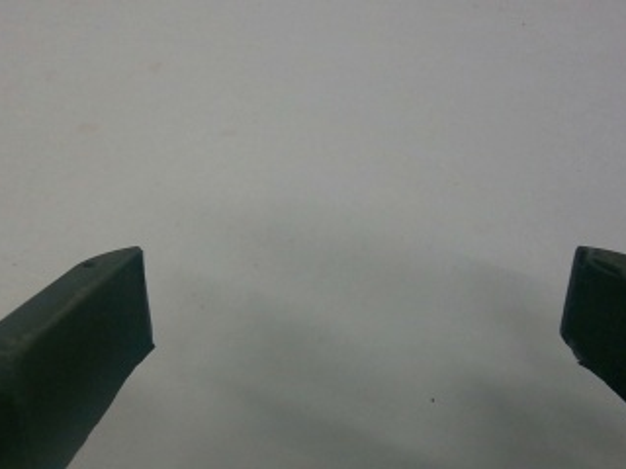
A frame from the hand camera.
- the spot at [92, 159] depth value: 16.5 cm
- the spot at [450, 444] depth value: 10.6 cm
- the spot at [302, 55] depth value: 19.6 cm
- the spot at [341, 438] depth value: 10.7 cm
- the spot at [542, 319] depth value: 12.2 cm
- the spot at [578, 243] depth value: 13.6 cm
